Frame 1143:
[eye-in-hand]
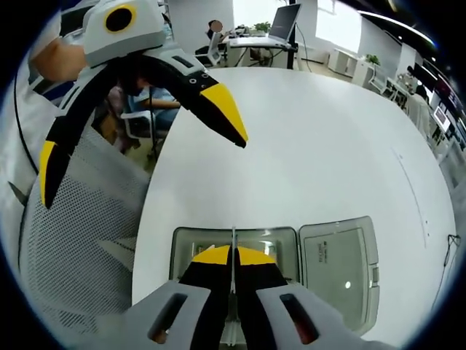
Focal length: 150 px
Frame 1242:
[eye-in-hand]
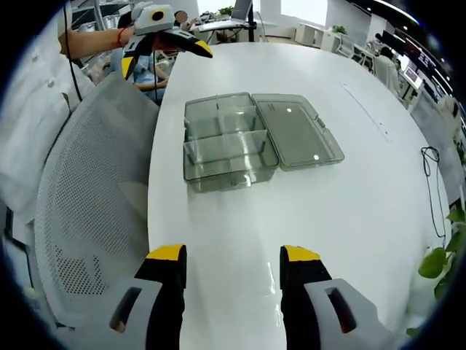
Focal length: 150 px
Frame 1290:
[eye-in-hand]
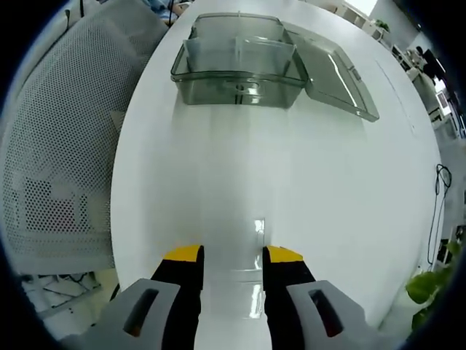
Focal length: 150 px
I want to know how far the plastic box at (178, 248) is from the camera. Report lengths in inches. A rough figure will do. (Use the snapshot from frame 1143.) 5 inches
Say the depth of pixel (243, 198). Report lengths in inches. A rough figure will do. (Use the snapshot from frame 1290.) 5 inches
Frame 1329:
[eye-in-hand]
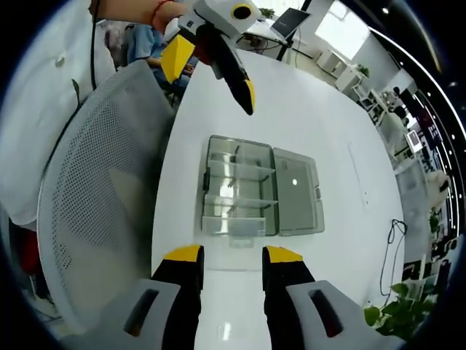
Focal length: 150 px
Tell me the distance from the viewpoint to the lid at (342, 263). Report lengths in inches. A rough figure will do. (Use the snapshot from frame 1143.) 5 inches
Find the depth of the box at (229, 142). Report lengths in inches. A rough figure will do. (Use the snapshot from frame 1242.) 8 inches
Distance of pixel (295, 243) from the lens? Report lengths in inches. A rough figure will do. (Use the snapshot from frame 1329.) 10 inches
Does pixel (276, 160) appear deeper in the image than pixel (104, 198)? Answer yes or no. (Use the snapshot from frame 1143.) Yes
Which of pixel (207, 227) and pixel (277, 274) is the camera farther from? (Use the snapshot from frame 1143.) Pixel (207, 227)
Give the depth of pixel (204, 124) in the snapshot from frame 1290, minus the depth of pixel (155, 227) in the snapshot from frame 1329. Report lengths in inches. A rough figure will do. -3 inches
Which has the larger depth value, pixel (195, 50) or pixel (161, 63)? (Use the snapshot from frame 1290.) Pixel (161, 63)
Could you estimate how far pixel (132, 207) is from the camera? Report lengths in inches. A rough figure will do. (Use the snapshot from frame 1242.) 8 inches
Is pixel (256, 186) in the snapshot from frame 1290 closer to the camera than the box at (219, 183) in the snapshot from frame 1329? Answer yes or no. Yes
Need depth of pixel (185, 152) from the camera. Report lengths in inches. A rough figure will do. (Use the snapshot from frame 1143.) 10 inches
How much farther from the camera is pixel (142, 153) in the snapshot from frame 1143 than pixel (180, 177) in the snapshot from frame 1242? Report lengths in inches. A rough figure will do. 40 inches
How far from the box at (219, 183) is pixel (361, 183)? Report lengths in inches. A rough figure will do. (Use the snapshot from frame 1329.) 19 inches
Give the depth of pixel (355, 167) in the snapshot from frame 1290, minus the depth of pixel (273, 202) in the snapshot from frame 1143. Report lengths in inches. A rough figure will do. -2 inches
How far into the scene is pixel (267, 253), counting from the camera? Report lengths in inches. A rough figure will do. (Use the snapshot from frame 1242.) 7 inches
